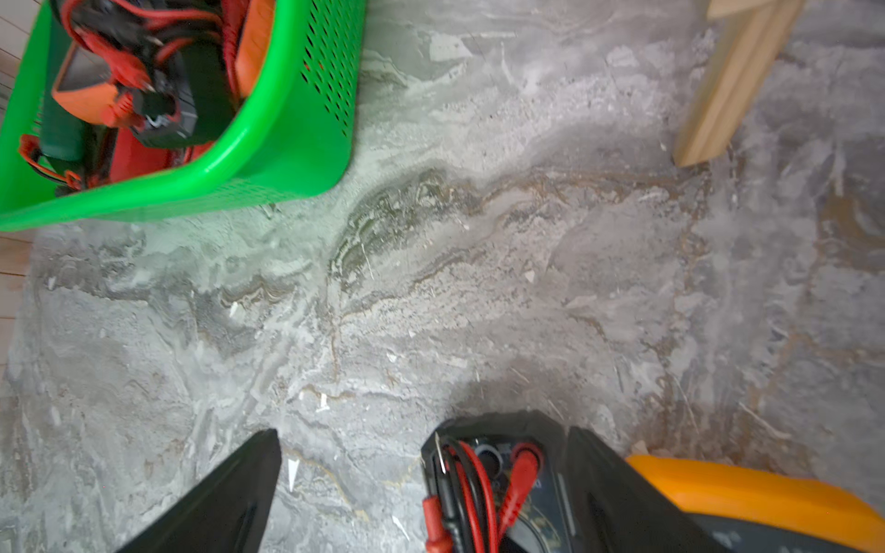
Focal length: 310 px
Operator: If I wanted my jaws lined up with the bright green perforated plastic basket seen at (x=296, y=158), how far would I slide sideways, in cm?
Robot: left: 7.8
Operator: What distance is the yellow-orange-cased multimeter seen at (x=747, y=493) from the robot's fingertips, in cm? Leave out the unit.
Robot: 10.8
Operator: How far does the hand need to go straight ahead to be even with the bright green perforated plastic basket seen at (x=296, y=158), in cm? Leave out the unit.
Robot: 13.1
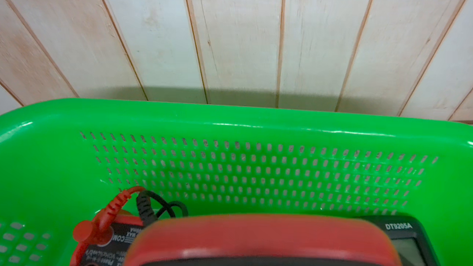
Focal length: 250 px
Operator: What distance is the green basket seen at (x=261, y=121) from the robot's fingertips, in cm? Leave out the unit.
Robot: 8.0
